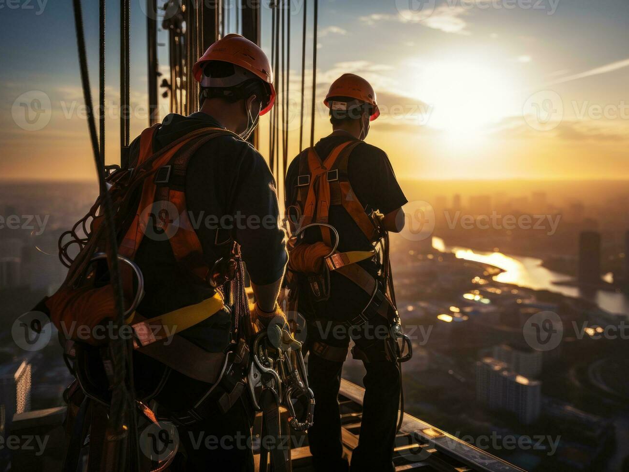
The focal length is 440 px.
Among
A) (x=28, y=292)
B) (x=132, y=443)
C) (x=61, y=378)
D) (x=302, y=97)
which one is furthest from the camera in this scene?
(x=61, y=378)

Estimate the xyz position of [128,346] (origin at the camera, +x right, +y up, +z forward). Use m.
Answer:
(-0.58, -0.35, 1.40)

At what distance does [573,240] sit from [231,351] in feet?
165

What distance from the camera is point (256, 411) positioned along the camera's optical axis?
1762 millimetres

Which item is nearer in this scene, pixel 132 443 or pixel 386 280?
pixel 132 443

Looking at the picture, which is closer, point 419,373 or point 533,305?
point 419,373

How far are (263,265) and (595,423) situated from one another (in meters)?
19.0

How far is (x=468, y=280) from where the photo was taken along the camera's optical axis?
104ft

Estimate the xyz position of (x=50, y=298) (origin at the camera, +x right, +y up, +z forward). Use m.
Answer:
(-0.86, -0.20, 1.45)

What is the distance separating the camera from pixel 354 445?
3.33 meters

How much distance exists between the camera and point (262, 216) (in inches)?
61.4

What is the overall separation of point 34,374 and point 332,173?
12.1 metres

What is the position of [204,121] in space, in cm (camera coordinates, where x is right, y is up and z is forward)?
(-43, 44, 173)

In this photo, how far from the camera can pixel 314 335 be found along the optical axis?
2.72m

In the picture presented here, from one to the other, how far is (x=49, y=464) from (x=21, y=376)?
342 centimetres

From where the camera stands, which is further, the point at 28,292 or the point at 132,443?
the point at 28,292

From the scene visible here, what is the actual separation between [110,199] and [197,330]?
0.56 m

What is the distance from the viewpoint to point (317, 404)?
267 cm

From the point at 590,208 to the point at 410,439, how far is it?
4441cm

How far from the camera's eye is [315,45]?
3879 mm

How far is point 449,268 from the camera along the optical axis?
32026 millimetres

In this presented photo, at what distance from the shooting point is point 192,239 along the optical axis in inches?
60.2

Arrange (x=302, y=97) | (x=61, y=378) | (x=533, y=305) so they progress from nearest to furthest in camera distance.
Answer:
(x=302, y=97)
(x=61, y=378)
(x=533, y=305)
